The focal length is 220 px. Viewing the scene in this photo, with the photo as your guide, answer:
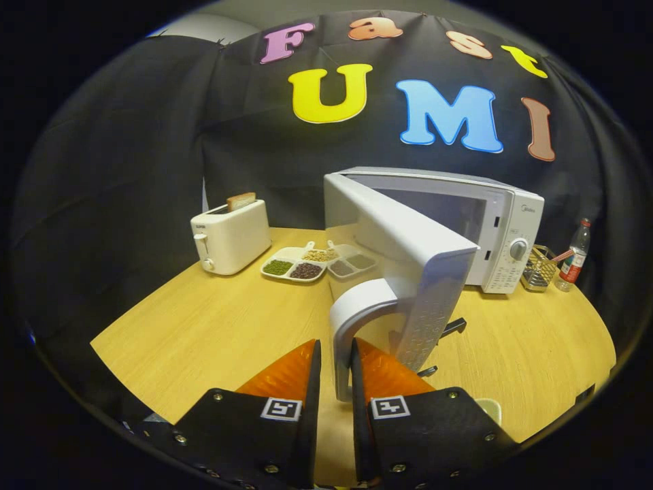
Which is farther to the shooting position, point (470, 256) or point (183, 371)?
point (183, 371)

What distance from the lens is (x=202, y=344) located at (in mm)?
298

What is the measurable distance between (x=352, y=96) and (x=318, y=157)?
289 millimetres

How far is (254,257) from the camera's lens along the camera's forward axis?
0.58m

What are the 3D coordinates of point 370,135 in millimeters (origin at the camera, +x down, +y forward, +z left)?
(-415, 639, -139)

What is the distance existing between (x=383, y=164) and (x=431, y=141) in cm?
18.8

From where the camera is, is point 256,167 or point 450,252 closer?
point 450,252

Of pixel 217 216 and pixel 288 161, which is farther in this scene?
pixel 288 161

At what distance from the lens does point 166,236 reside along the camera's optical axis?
0.71 meters

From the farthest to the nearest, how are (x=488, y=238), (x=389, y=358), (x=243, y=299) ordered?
(x=243, y=299) > (x=488, y=238) > (x=389, y=358)

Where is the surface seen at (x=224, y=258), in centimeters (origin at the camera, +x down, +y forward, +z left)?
(3.3, 48.2, 23.9)

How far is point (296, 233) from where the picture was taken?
76.0cm

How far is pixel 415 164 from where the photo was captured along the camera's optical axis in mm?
635

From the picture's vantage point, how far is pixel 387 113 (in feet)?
1.93

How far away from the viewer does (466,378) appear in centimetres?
20.5

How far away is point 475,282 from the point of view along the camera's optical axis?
14.91 inches

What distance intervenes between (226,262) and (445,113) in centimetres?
80.9

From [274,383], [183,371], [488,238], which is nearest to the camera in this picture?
[274,383]

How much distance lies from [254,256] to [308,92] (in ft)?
2.23

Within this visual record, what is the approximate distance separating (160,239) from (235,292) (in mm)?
524

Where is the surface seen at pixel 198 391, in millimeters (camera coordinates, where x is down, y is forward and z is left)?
(231, 205, 185)

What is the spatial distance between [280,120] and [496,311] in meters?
0.91

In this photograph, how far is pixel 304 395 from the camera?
7.5 centimetres
